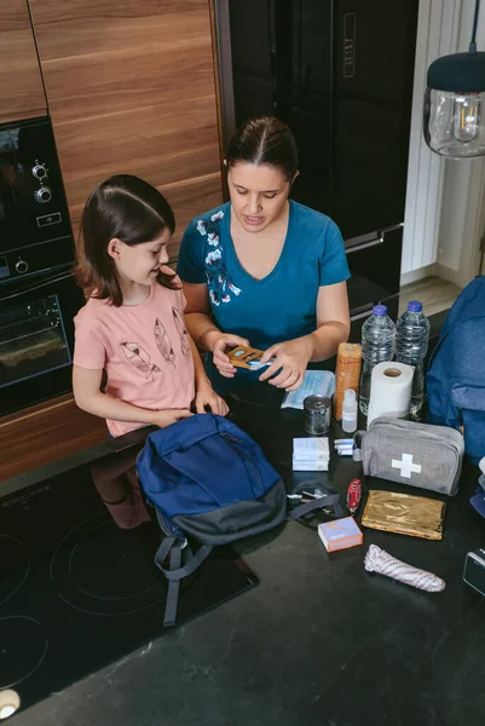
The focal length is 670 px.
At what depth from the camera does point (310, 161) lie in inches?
109

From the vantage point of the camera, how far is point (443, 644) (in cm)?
98

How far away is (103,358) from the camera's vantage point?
55.8 inches

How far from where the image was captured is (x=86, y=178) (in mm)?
2311

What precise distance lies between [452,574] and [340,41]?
2161mm

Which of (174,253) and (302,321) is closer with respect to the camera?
(302,321)

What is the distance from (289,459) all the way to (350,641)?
427mm

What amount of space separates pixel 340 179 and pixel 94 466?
1.91 metres

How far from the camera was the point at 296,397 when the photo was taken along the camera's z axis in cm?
152

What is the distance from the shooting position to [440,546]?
44.8 inches

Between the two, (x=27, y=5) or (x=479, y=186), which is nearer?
(x=27, y=5)

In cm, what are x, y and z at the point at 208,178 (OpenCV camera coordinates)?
(-13, -72, 259)

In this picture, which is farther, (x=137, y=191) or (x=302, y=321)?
(x=302, y=321)

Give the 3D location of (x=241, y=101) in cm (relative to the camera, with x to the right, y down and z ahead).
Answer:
(0, -100, 254)

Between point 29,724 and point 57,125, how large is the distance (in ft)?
6.04

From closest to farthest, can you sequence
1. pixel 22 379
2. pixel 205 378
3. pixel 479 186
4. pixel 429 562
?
1. pixel 429 562
2. pixel 205 378
3. pixel 22 379
4. pixel 479 186

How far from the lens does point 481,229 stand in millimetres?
3768

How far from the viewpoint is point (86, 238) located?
138 cm

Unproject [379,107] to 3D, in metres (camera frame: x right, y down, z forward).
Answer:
(0.57, -1.07, 2.80)

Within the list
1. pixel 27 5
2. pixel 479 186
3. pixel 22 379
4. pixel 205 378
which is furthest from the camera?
pixel 479 186

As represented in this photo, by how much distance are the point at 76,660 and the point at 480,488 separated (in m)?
0.76

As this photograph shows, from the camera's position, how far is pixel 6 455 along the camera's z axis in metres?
2.51

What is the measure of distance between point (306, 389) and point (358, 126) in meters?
1.65
